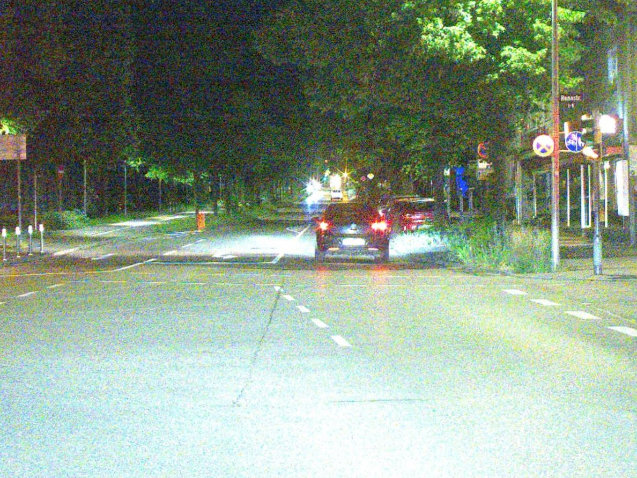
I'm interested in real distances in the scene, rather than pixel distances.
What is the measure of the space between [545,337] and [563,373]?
442cm

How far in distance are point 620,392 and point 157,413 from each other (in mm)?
3974

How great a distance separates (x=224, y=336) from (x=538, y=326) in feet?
14.3

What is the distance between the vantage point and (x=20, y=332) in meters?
20.3

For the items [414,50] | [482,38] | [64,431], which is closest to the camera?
[64,431]

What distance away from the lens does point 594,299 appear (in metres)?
28.3

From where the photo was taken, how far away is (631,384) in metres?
15.2

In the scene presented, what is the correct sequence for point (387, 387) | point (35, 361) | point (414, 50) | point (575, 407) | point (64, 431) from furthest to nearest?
1. point (414, 50)
2. point (35, 361)
3. point (387, 387)
4. point (575, 407)
5. point (64, 431)

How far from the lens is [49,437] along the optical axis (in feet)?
37.9

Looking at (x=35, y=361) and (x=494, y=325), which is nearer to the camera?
(x=35, y=361)

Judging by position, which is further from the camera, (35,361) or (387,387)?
(35,361)

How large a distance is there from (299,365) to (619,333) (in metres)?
5.74

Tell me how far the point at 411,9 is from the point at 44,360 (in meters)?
25.3

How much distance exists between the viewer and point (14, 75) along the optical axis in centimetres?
6007

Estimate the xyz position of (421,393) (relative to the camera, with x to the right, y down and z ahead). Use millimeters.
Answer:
(794, 1187, 14255)

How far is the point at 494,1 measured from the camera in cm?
3885

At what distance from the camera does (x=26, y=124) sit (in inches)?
2403

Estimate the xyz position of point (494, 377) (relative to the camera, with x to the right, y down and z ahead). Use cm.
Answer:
(150, 117, 1571)

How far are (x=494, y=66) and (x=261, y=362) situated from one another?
23.8 metres

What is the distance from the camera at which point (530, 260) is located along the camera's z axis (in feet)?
121

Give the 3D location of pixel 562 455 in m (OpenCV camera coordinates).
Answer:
(1.45, 1.27, 10.96)

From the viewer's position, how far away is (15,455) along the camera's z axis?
10.7m
